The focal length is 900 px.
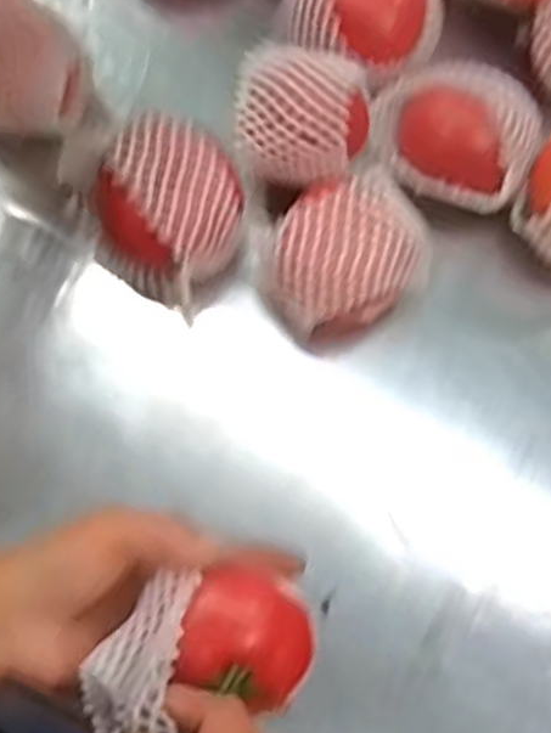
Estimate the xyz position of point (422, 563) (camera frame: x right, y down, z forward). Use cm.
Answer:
(8.5, 11.3, 51.1)

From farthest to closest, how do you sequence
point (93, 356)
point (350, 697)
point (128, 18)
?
point (128, 18) → point (93, 356) → point (350, 697)

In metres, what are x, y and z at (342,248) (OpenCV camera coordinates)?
(0.037, -0.065, 0.507)

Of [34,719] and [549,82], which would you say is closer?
[34,719]

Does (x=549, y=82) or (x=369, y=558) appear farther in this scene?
(x=549, y=82)

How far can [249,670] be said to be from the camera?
1.159 feet

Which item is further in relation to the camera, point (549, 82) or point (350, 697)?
point (549, 82)

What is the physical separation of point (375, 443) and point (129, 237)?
7.37 inches

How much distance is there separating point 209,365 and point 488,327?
178 mm

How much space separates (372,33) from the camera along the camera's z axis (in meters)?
0.570

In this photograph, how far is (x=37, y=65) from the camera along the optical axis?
54.4 cm

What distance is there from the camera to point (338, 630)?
50.0cm

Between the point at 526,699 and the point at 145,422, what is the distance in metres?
0.271

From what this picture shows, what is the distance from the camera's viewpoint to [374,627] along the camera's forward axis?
500 mm

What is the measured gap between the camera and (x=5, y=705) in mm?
506

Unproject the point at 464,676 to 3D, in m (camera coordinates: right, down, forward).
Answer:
(0.106, 0.175, 0.499)

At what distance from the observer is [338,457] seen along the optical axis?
537 millimetres

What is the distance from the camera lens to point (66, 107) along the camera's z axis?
1.862ft

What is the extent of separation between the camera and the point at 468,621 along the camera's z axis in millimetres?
506

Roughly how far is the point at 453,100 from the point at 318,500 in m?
0.250

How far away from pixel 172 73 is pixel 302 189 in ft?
0.509

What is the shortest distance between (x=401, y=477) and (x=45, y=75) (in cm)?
31.6

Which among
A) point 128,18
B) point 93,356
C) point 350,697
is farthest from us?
point 128,18
